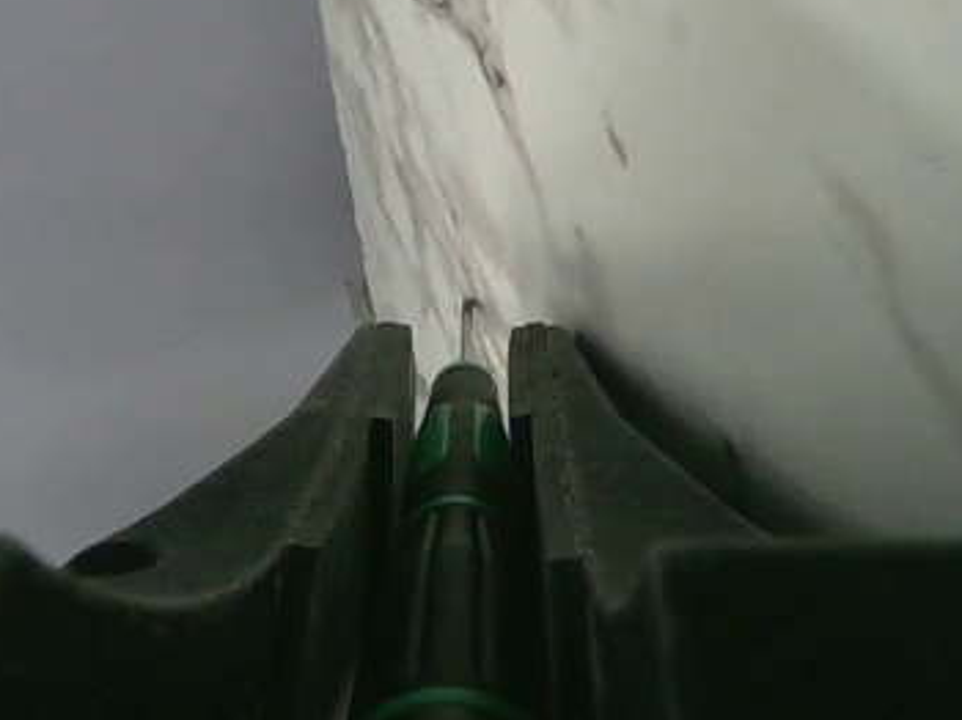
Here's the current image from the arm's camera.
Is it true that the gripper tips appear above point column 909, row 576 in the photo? Yes
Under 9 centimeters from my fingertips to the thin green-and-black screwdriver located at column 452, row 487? Yes
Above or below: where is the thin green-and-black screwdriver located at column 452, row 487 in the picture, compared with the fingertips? Below
